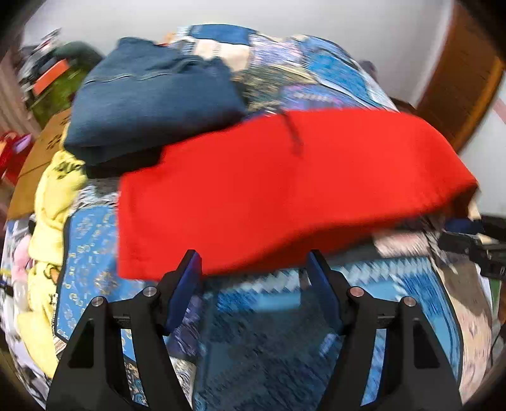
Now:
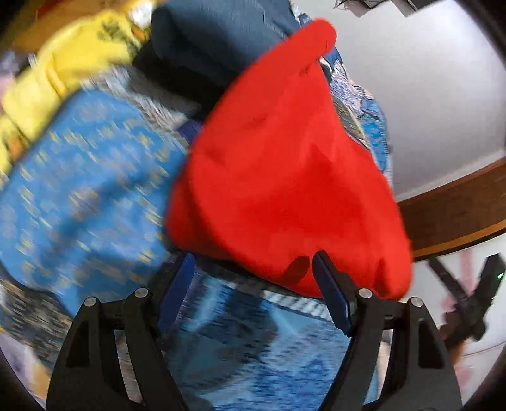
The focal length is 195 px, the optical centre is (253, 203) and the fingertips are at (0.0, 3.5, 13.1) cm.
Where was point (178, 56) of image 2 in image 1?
[102, 157]
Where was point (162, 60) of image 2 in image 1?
[97, 166]
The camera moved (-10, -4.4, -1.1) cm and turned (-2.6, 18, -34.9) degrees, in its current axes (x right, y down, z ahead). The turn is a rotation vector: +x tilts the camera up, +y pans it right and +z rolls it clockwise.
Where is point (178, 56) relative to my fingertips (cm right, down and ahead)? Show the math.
Match in image 1: (102, 157)
Lens distortion: too large to triangulate
Depth by eye ≈ 14.4 cm
Right of the camera ≈ -7.7 cm
Down from the camera ≈ -14.9 cm
From the fingertips = (right, down, depth) − fingertips = (-7.7, -14.9, 14.4) − (0.0, 3.5, 13.1) = (-7.7, -18.4, 1.3) cm
Is that point where the fingertips would close? no
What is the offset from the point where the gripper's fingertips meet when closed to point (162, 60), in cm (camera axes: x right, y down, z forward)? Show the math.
Match in image 1: (97, 166)
Lens distortion: too large to triangulate
Depth by eye ≈ 15.5 cm
Right of the camera ≈ -10.2 cm
Down from the camera ≈ -16.0 cm
From the fingertips = (right, down, depth) − fingertips = (-10.2, -16.0, 15.5) − (0.0, 3.5, 13.1) = (-10.2, -19.5, 2.4) cm
Is that point where the fingertips would close? no
